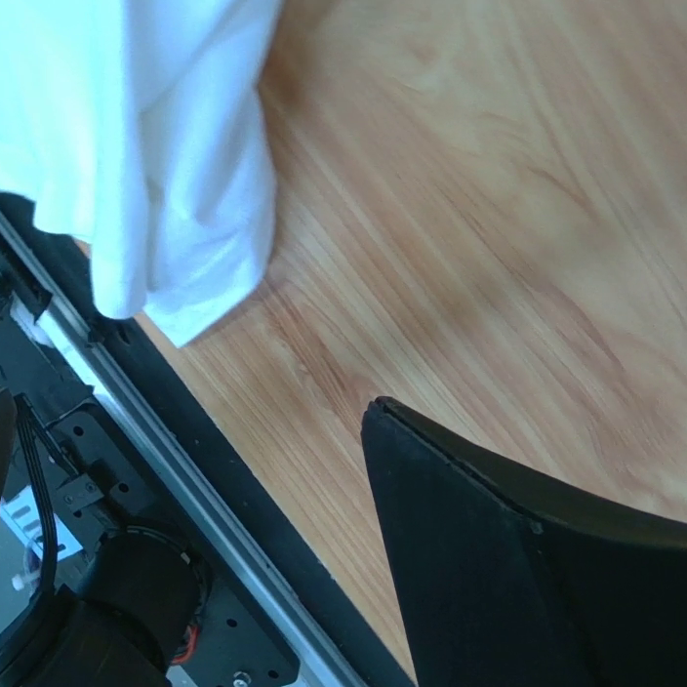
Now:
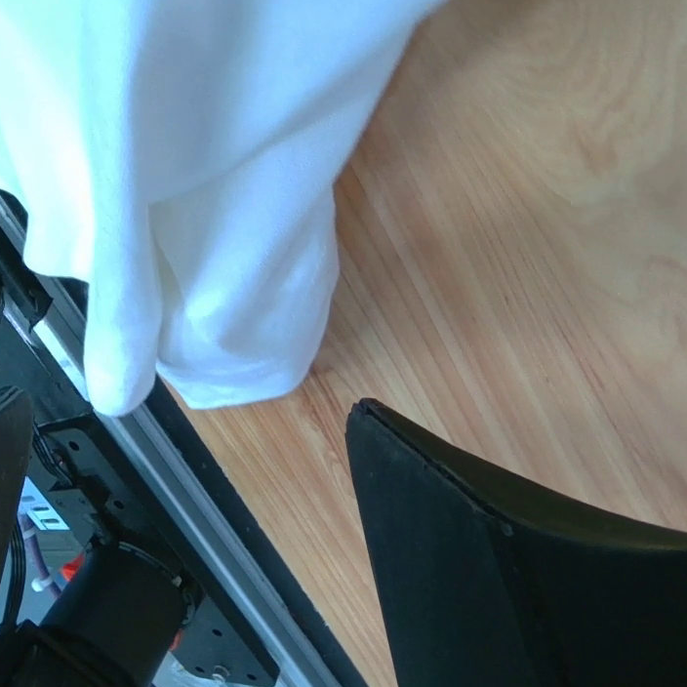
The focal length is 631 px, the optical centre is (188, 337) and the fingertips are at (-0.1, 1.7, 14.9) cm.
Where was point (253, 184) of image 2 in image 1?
[204, 79]
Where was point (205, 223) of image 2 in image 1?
[175, 123]
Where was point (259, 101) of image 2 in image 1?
[198, 3]
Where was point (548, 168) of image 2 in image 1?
[396, 69]
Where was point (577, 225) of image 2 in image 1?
[427, 105]
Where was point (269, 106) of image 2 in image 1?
[206, 4]
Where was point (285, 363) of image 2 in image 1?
[248, 242]
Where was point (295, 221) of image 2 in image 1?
[236, 111]
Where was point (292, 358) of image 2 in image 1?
[252, 243]
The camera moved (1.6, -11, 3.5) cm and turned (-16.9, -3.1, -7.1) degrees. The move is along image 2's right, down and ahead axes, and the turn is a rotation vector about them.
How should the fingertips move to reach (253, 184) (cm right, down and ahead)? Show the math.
In image 1: (204, 79)
Lens distortion: small
Without the rotation = (204, 79) rotated by (16.9, 3.1, 7.1) degrees = (296, -171)
Parallax in y = -171 - 184 = -355 px
Pixels from centre = -171 - 337 = -508 px
Depth = (focal length * move down - pixels from centre * move ahead) / parallax = (631 * (-11) - (-508) * 3.5) / (-355) = (-6941 - (-1778)) / (-355) = -5163 / (-355) = 14.5 cm
Right of the camera = (x - centre x) * depth / focal length = (253 - 188) * 14.5 / 631 = 1.5 cm
Down from the camera = (y - centre y) * depth / focal length = (184 - 337) * 14.5 / 631 = -3.5 cm
Offset = (right, down, depth) - fingertips = (1.5, -3.5, 14.5) - (-0.1, 1.7, 14.9) = (1.6, -5.2, -0.4) cm
Is that point where the fingertips would close? no
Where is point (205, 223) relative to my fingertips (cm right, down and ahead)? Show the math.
In image 1: (175, 123)
Lens distortion: small
Without the rotation = (175, 123) rotated by (16.9, 3.1, 7.1) degrees = (254, -113)
Parallax in y = -113 - 223 = -336 px
Pixels from centre = -113 - 337 = -450 px
Depth = (focal length * move down - pixels from centre * move ahead) / parallax = (631 * (-11) - (-450) * 3.5) / (-336) = (-6941 - (-1575)) / (-336) = -5366 / (-336) = 16.0 cm
Right of the camera = (x - centre x) * depth / focal length = (205 - 188) * 16.0 / 631 = 0.4 cm
Down from the camera = (y - centre y) * depth / focal length = (223 - 337) * 16.0 / 631 = -2.9 cm
Offset = (right, down, depth) - fingertips = (0.4, -2.9, 16.0) - (-0.1, 1.7, 14.9) = (0.5, -4.6, 1.1) cm
Is that point where the fingertips would close? no
